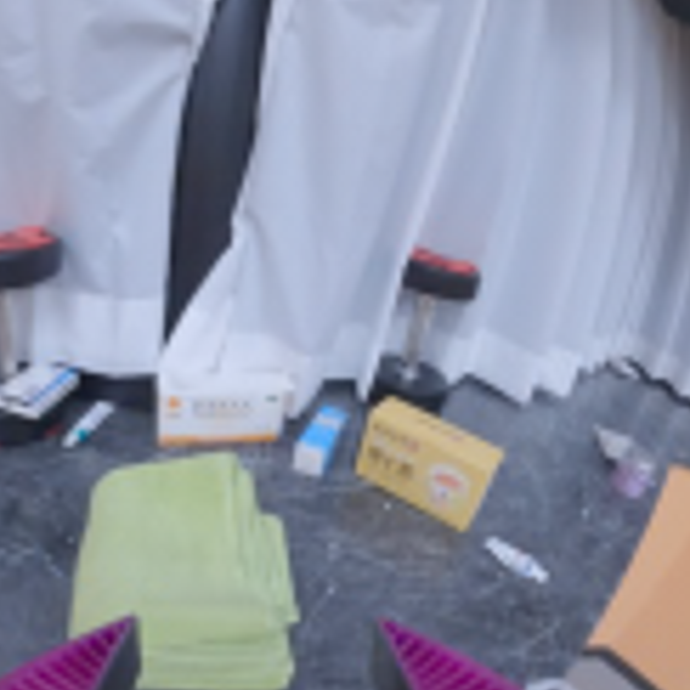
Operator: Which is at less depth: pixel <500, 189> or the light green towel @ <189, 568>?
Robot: The light green towel @ <189, 568>.
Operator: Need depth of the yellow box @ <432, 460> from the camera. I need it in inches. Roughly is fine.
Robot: 23 in.
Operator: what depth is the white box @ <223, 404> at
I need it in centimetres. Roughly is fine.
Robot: 63 cm.
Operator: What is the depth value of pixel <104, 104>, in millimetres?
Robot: 461 mm.
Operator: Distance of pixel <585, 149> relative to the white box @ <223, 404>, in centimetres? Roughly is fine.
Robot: 82 cm.
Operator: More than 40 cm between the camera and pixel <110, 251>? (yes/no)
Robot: Yes.
